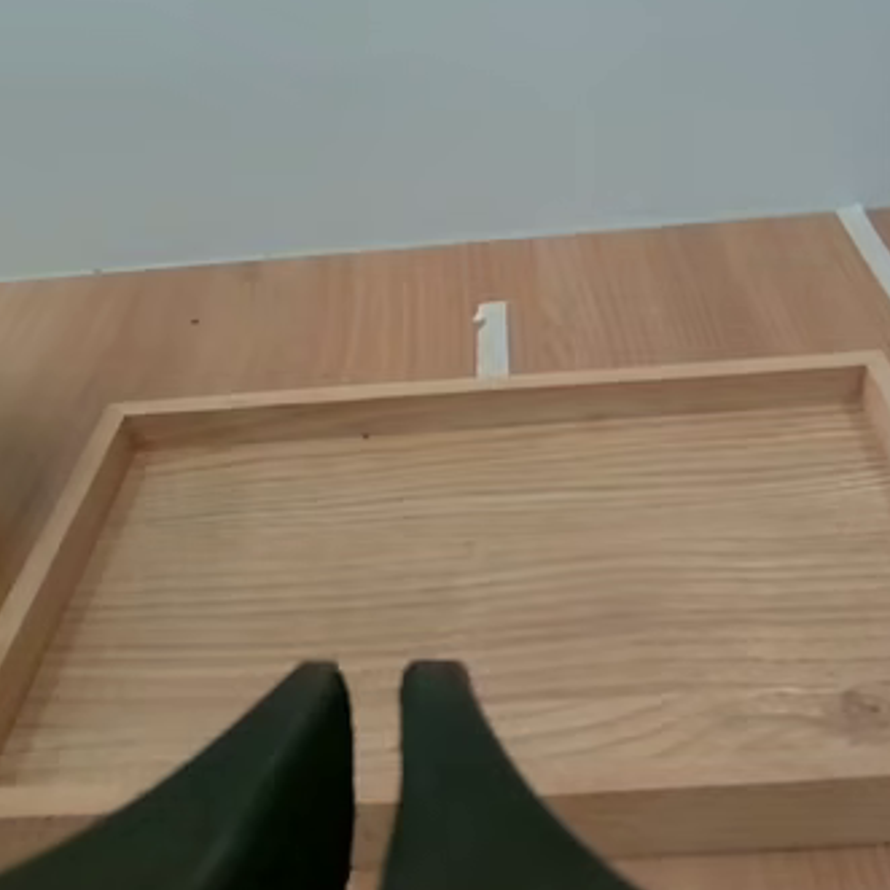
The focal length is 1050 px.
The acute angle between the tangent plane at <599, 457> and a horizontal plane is 2 deg.
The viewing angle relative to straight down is 53 deg.
